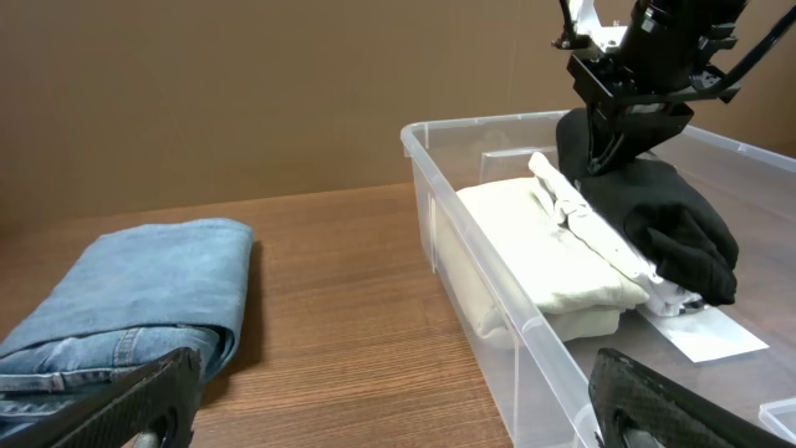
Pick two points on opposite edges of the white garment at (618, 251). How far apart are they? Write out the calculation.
True size ≈ 16.3 cm
Edges: (538, 180), (681, 308)
Size in pixels = √((681 − 538)² + (308 − 180)²) = 192 px
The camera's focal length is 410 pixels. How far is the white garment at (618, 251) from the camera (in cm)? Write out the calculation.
Distance from the camera = focal length × true size ÷ size in pixels = 410 × 16.3 ÷ 192 = 34.8 cm
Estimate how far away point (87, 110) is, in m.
0.52
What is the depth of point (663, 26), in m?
0.25
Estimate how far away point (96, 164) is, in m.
0.55
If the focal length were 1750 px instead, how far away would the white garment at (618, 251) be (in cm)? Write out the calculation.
Distance from the camera = focal length × true size ÷ size in pixels = 1750 × 16.3 ÷ 192 = 148.6 cm
